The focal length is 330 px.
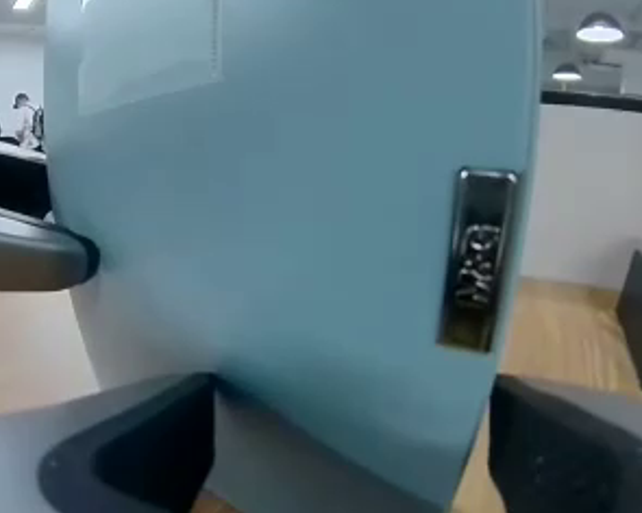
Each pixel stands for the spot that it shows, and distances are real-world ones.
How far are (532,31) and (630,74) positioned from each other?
6393mm

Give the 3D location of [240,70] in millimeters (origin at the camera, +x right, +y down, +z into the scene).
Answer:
(-18, -39, 62)

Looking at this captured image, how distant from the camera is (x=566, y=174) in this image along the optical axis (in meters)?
0.34

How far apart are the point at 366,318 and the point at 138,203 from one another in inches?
3.03

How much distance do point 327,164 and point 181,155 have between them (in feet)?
0.14

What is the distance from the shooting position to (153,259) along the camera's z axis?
9.9 centimetres

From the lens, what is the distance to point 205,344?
0.10 meters

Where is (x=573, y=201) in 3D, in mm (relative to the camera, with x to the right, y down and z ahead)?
(316, -63, 341)

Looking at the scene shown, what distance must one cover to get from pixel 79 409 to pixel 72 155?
3.73 inches

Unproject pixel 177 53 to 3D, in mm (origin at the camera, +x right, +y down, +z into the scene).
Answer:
(-37, -49, 69)

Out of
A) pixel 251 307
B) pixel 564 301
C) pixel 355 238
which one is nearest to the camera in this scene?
pixel 355 238

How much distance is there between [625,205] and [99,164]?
49.7cm

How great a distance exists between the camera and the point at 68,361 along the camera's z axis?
254 millimetres

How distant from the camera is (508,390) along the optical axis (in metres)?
0.07

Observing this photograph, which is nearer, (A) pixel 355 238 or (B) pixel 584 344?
(A) pixel 355 238

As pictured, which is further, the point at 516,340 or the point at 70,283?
the point at 516,340

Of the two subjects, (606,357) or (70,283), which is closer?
(70,283)

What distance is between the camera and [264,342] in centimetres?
8.2

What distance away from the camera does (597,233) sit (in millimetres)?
336

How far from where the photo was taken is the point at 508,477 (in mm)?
67

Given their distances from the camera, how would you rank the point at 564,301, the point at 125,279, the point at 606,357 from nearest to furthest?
1. the point at 125,279
2. the point at 606,357
3. the point at 564,301

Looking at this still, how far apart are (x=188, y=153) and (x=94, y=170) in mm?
52

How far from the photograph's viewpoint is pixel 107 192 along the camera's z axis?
101mm
